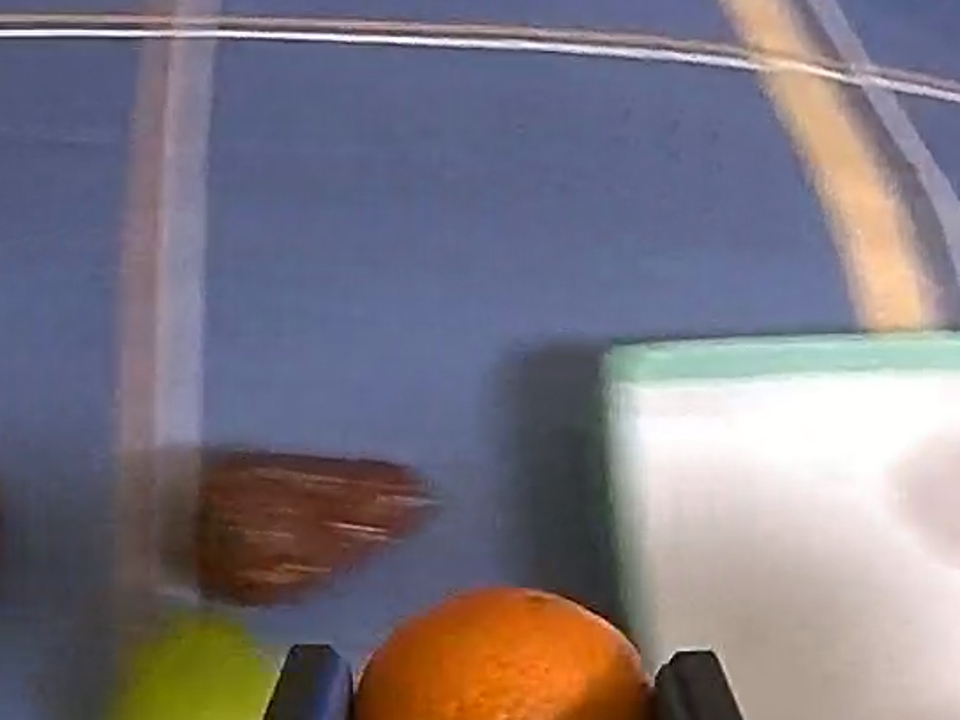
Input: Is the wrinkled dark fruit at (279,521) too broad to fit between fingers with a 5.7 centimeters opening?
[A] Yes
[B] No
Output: [B] No
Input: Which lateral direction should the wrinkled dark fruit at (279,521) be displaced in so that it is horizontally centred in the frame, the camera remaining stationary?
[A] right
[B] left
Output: [A] right
